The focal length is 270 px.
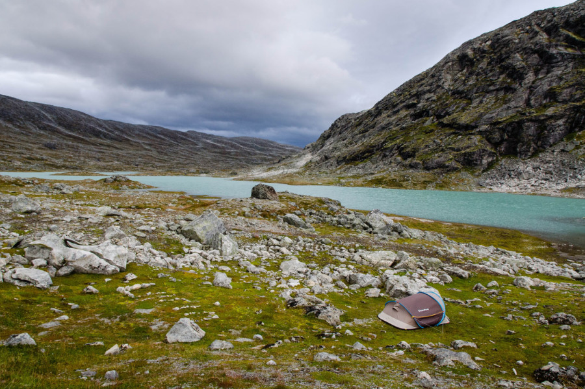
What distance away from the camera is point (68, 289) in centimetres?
1249

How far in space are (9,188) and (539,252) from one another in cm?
9794

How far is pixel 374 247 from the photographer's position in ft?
104

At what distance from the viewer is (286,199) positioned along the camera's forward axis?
6494 cm

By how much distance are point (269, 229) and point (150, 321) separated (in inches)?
1044

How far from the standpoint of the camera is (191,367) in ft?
24.9

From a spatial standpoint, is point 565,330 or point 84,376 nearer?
point 84,376

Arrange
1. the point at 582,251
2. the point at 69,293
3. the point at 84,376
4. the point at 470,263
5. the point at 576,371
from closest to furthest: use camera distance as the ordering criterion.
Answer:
1. the point at 84,376
2. the point at 576,371
3. the point at 69,293
4. the point at 470,263
5. the point at 582,251

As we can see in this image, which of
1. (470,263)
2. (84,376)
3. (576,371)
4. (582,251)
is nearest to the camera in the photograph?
(84,376)

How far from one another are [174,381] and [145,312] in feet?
19.7

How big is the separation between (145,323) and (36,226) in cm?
1890

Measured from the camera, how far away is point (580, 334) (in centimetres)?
1227

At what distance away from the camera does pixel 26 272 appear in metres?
12.2

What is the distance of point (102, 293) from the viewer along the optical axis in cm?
1276

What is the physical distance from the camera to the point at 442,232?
5378cm

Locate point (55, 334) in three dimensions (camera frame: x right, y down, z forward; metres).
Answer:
(-7.78, 4.61, 8.77)

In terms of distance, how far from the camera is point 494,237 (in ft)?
166

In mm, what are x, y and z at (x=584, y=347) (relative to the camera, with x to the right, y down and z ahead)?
(12202, 6406, 11156)

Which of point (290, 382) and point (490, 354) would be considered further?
point (490, 354)

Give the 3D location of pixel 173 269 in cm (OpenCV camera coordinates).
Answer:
(-801, 506, 1794)

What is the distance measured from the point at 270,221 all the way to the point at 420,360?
34954 millimetres

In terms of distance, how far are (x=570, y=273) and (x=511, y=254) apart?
32.9 ft
